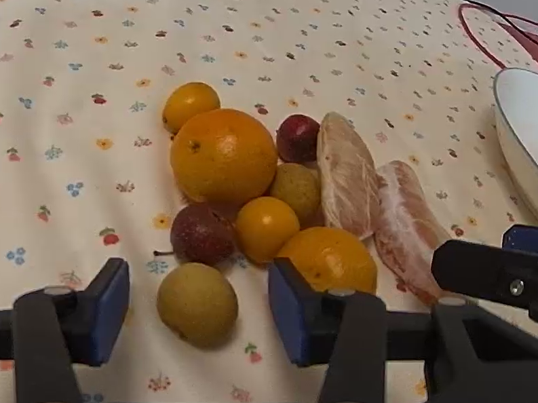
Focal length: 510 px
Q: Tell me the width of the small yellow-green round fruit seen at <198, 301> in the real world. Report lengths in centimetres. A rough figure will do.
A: 3
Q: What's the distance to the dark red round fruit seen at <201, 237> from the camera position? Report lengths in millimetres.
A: 176
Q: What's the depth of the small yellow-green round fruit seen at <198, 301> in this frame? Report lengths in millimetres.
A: 157
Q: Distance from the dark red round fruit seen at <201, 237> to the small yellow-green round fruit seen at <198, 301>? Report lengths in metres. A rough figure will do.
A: 0.03
